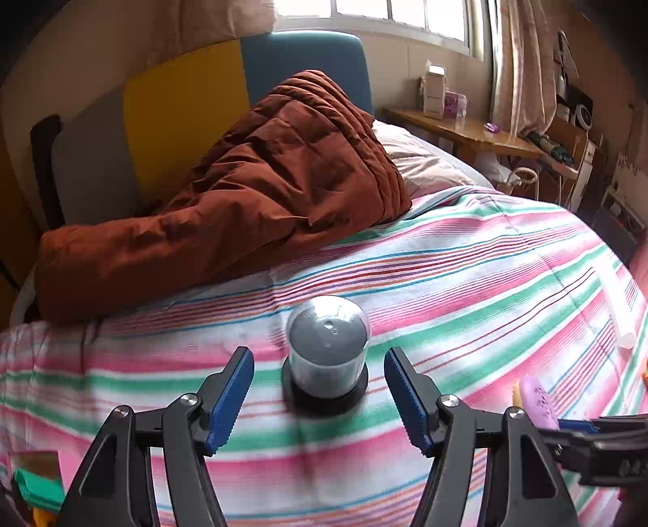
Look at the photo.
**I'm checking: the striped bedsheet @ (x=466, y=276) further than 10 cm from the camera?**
yes

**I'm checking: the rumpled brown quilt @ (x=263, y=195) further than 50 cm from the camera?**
no

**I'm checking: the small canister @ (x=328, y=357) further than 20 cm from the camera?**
no

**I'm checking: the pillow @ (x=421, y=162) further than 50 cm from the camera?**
no

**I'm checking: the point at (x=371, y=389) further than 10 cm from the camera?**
yes

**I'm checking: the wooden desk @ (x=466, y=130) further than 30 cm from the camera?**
yes

